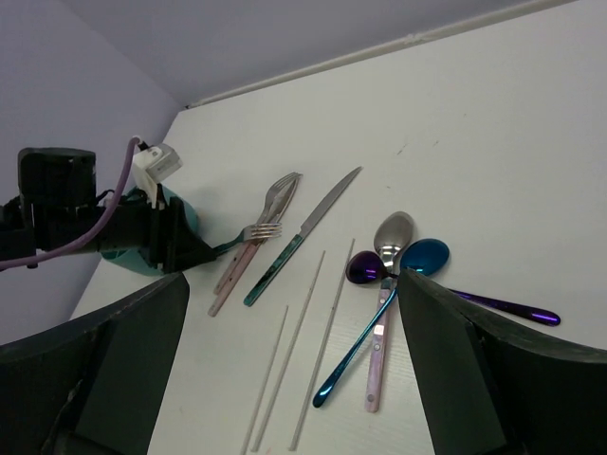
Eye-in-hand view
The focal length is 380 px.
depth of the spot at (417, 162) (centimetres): 44
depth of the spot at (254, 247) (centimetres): 53
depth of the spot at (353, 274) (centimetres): 40
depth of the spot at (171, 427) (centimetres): 46
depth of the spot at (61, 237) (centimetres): 40
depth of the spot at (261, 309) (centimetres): 47
